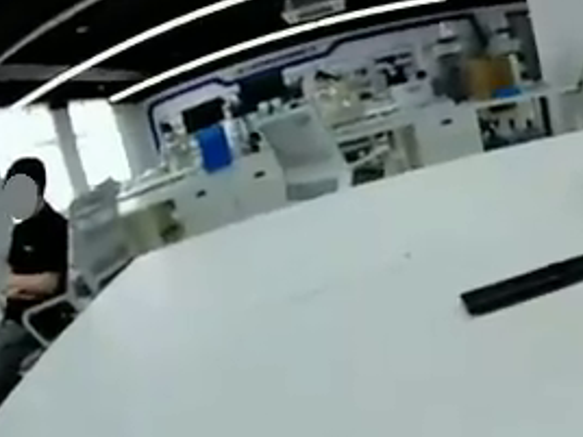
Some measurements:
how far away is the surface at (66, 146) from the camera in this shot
It's roughly 462 centimeters from the lens.
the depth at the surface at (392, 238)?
About 71 centimeters from the camera.
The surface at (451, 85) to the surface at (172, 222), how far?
They're about 220 centimeters apart.
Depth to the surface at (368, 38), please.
476 centimeters, roughly.
